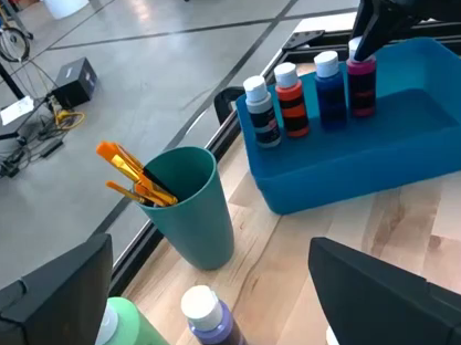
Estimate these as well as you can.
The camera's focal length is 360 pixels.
Out of the pink paint bottle at x=360, y=69 and the purple bottle at x=213, y=327, the one positioned closer to the gripper's fingertips is the purple bottle.
The side of the image the orange bottle at x=290, y=86 must move toward to reach the white cap at x=201, y=306 is the left.
Toward the white cap at x=201, y=306, the orange bottle at x=290, y=86 must move in the image in this vertical direction: down.
Pushing the white cap at x=201, y=306 to the orange bottle at x=290, y=86 moves it, in depth from the camera, farther
